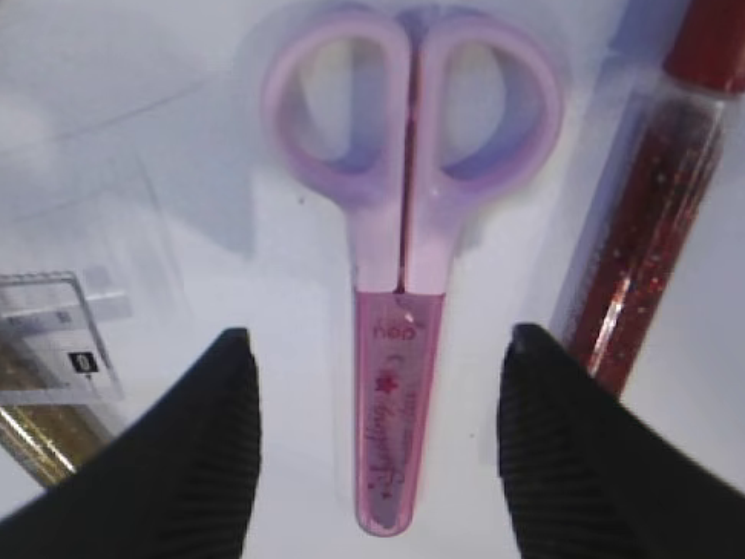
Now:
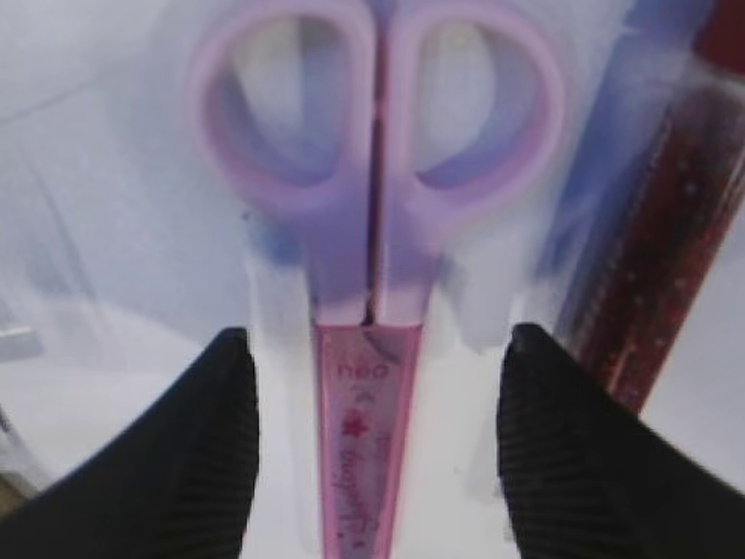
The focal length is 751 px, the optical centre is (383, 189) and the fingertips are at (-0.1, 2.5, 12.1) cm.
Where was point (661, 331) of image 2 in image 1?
[643, 300]
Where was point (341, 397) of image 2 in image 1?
[375, 356]
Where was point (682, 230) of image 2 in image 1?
[656, 213]
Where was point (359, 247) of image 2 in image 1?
[394, 226]
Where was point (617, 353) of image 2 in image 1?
[607, 319]
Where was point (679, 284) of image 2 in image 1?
[656, 259]
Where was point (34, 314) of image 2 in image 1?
[130, 280]
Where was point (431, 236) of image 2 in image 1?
[452, 219]
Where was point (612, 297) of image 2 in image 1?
[602, 272]
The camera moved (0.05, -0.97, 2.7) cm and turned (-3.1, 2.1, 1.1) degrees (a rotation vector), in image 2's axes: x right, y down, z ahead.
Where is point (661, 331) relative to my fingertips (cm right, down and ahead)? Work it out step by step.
Same point in image 1: (643, 300)
Lens distortion: small
Corrected for the turn = (643, 300) rotated by (3.1, -2.1, -1.1) degrees = (613, 253)
Shift in y = 253 − 331 = -78 px
Pixels from centre = 253 − 189 = 64 px
Depth = (focal length × move down − pixels from centre × move ahead) / shift = (751 × (-0.97) − 64 × 2.7) / (-78) = (-728.47 − 172.8) / (-78) = -901.27 / (-78) = 11.6 cm
Right of the camera = (x − centre x) × depth / focal length = (661 − 383) × 11.6 / 751 = 4.3 cm
Down from the camera = (y − centre y) × depth / focal length = (331 − 189) × 11.6 / 751 = 2.2 cm
From the fingertips = (right, down, depth) − fingertips = (4.3, 2.2, 11.6) − (-0.1, 2.5, 12.1) = (4.4, -0.3, -0.5) cm
Between the fingers? maybe
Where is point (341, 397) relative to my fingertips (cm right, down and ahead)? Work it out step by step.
Same point in image 1: (375, 356)
Lens distortion: small
Corrected for the turn = (375, 356) rotated by (3.1, -2.1, -1.1) degrees = (350, 314)
Shift in y = 314 − 397 = -83 px
Pixels from centre = 314 − 189 = 125 px
Depth = (focal length × move down − pixels from centre × move ahead) / shift = (751 × (-0.97) − 125 × 2.7) / (-83) = (-728.47 − 337.5) / (-83) = -1065.97 / (-83) = 12.8 cm
Right of the camera = (x − centre x) × depth / focal length = (341 − 383) × 12.8 / 751 = -0.7 cm
Down from the camera = (y − centre y) × depth / focal length = (397 − 189) × 12.8 / 751 = 3.5 cm
From the fingertips = (right, down, depth) − fingertips = (-0.7, 3.5, 12.8) − (-0.1, 2.5, 12.1) = (-0.6, 1.0, 0.7) cm
Between the fingers? maybe
